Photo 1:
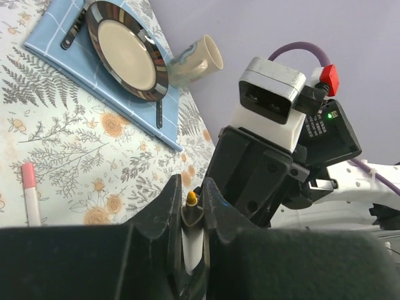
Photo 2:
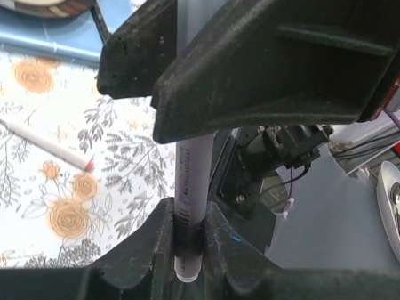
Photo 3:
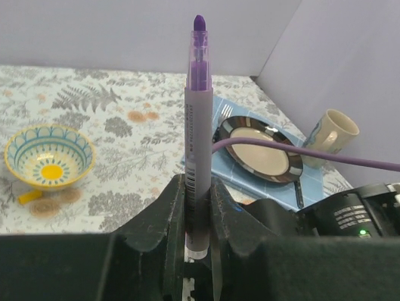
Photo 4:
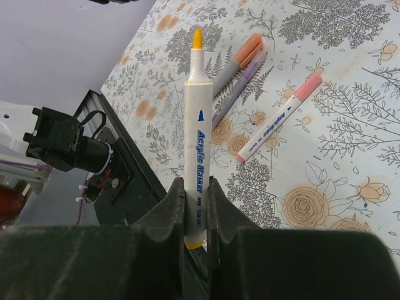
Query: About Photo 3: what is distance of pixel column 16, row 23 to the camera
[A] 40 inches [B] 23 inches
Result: [B] 23 inches
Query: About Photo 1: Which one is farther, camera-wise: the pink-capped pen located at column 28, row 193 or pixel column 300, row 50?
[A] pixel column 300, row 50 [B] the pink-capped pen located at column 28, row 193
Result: [A] pixel column 300, row 50
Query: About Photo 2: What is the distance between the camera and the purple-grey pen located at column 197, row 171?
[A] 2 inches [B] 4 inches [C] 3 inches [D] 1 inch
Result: [B] 4 inches
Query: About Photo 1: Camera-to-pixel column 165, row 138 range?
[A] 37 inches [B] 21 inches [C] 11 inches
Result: [B] 21 inches
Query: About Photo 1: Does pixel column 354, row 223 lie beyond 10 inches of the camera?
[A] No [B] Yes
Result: [B] Yes
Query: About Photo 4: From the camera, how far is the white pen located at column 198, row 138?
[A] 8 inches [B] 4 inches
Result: [B] 4 inches
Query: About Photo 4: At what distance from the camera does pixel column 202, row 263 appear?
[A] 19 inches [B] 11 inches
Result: [B] 11 inches
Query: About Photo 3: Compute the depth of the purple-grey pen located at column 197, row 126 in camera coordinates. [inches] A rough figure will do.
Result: 5 inches.
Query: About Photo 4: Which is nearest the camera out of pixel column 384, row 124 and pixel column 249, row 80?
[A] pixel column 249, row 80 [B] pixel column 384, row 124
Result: [B] pixel column 384, row 124
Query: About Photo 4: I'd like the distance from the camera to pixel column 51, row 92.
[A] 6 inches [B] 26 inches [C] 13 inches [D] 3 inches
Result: [B] 26 inches
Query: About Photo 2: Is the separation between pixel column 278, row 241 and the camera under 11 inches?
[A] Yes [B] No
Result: [B] No
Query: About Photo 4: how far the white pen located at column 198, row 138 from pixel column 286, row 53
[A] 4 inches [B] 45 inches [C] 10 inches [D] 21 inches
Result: [C] 10 inches
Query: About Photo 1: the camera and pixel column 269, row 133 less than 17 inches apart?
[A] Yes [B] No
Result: [A] Yes
